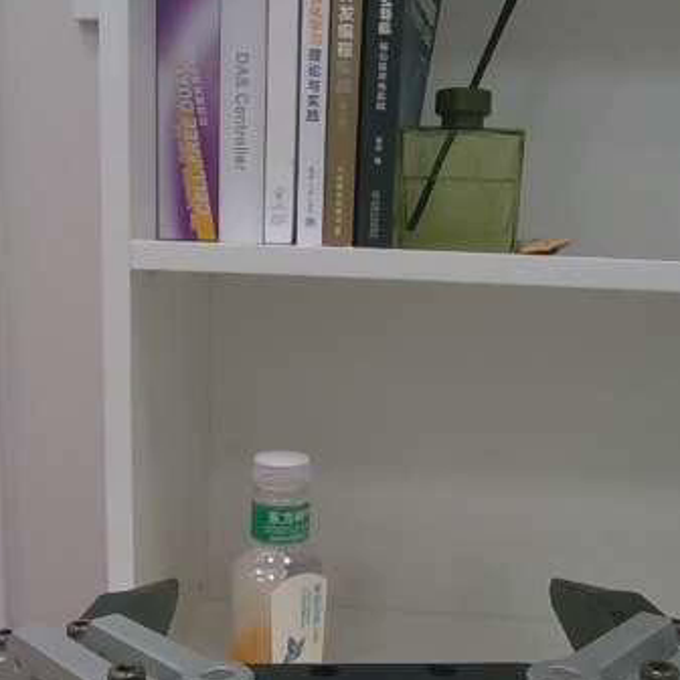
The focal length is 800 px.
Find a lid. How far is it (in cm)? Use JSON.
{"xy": [278, 470], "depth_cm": 53.4}
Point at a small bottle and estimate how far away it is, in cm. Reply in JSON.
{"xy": [278, 583], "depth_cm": 53.7}
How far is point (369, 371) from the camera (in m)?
0.74
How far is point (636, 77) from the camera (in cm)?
67.5
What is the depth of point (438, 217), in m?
0.59
